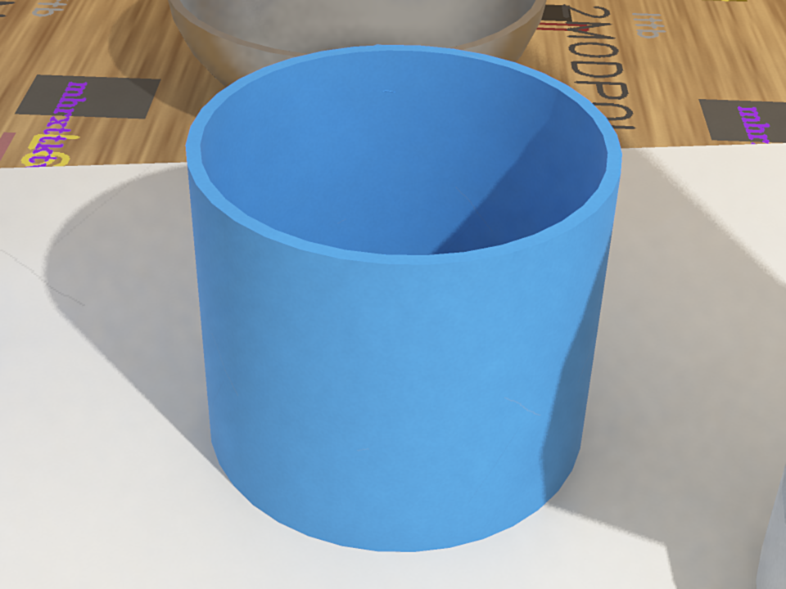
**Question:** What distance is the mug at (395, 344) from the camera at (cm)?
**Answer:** 24.4 centimetres

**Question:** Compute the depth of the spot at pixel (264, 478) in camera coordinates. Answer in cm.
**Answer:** 28.0 centimetres

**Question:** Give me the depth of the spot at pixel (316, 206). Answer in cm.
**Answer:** 32.3 centimetres

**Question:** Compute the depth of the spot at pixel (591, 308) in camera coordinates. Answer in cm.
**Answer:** 26.9 centimetres

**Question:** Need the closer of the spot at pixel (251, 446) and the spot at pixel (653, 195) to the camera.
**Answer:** The spot at pixel (251, 446)

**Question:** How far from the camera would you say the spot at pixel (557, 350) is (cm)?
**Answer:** 26.2 centimetres

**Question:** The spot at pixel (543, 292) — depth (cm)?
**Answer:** 24.8 centimetres

